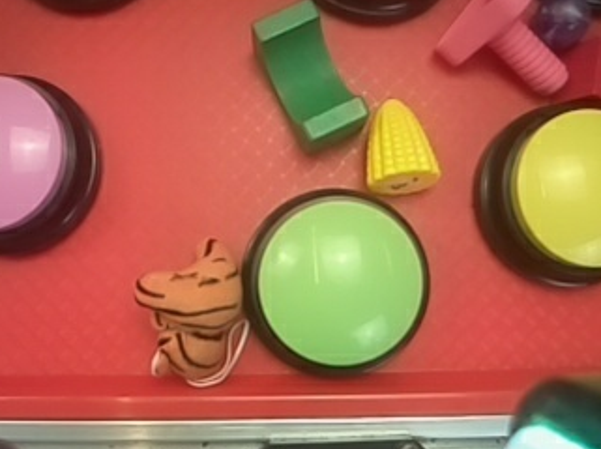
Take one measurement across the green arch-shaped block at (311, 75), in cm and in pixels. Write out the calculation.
Real size: about 3.0 cm
Edges: (276, 93), (333, 64)
Size in pixels = sqrt((333 - 276)^2 + (93 - 64)^2) = 64 px
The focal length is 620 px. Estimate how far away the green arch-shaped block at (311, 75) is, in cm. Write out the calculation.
Distance = focal length * real size / size in pixels = 620 * 3.0 / 64 = 29.1 cm
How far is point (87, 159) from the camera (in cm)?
29.5
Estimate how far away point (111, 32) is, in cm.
30.9
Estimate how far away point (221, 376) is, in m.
0.30
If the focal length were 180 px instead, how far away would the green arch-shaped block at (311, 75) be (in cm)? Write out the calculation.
Distance = focal length * real size / size in pixels = 180 * 3.0 / 64 = 8.4 cm
